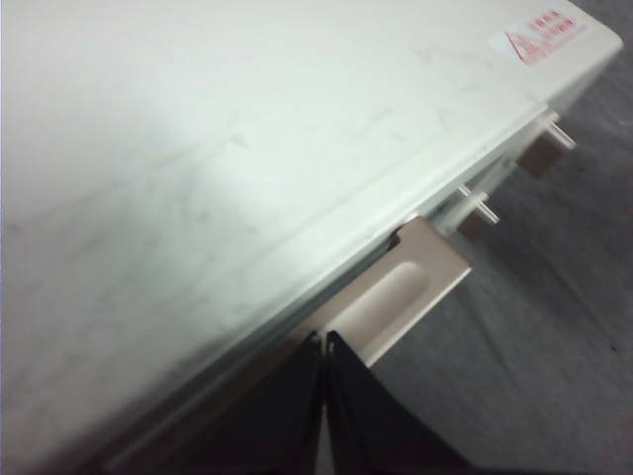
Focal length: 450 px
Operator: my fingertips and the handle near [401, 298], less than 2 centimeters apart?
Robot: nope
